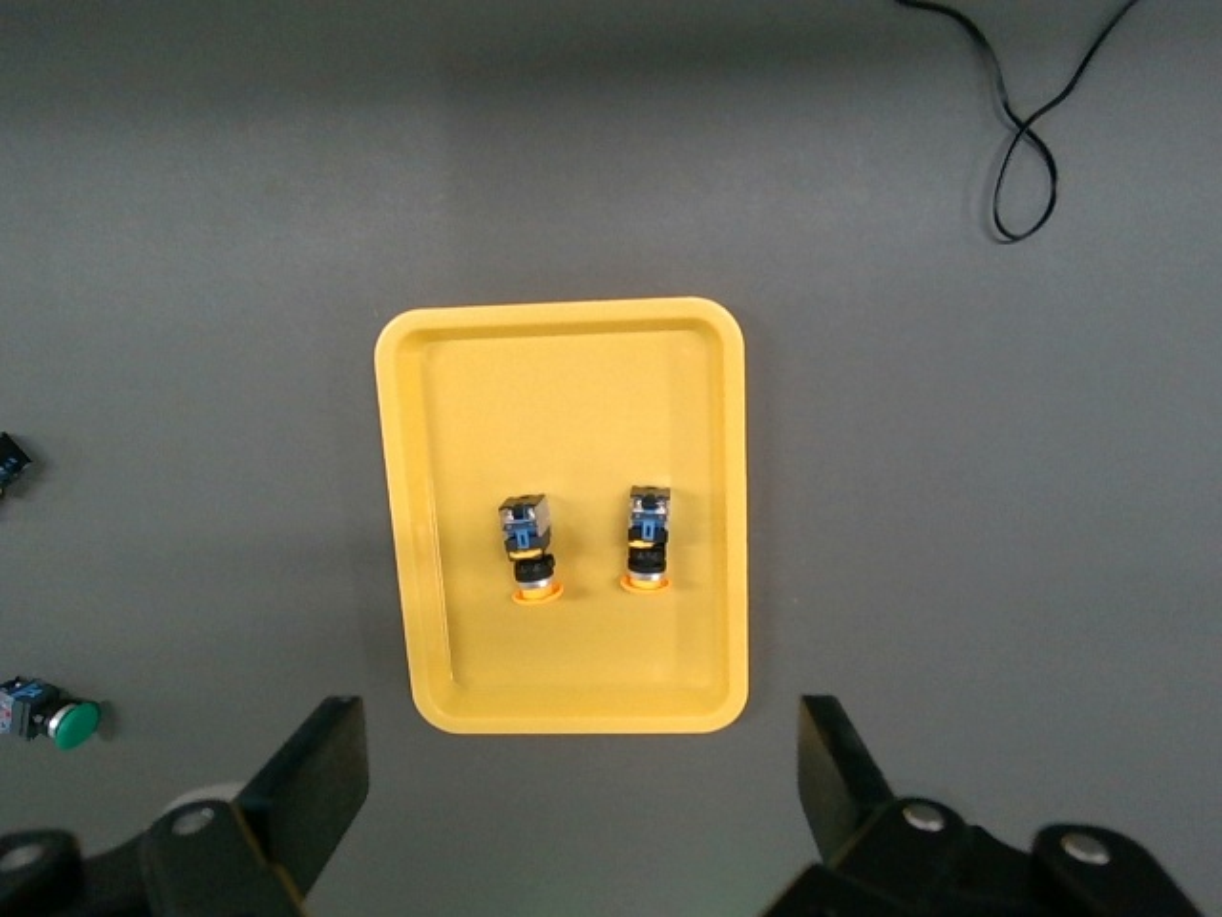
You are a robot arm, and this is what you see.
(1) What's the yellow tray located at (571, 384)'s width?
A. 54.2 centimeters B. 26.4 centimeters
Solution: B
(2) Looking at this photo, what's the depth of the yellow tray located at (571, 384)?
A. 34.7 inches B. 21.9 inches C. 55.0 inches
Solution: B
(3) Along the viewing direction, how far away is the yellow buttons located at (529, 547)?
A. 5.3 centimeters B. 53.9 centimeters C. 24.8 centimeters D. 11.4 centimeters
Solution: B
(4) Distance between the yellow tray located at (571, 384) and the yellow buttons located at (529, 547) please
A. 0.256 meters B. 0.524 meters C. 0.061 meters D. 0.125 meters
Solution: D
